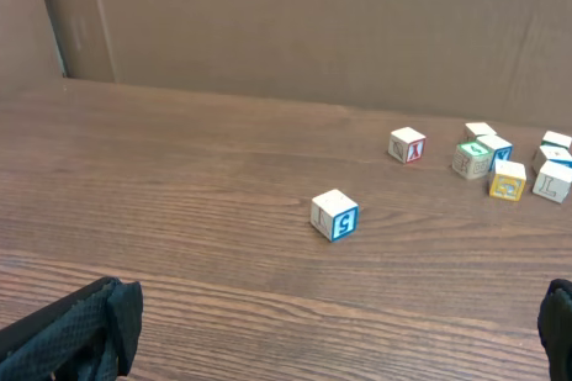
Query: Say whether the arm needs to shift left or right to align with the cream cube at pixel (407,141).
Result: Right, no doubt.
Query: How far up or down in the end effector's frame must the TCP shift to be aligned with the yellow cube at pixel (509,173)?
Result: For the arm to point straight at the yellow cube at pixel (509,173), its up/down shift in the gripper's own frame is 4.8 in down.
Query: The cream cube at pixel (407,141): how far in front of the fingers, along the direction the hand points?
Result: 14.2 in in the pointing direction.
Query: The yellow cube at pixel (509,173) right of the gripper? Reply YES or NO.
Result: YES.
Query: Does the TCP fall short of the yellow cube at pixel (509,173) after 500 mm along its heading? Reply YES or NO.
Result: NO.
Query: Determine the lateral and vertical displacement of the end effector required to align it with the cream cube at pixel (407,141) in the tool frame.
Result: To center the cream cube at pixel (407,141) on the tool axis, the gripper moves 3.7 in to the right and 4.5 in down.
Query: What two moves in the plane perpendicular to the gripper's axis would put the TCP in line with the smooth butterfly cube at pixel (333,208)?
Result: Go 0.3 in to the right and 4.7 in down.
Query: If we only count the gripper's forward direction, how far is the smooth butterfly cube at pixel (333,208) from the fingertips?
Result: Approximately 8.8 in.
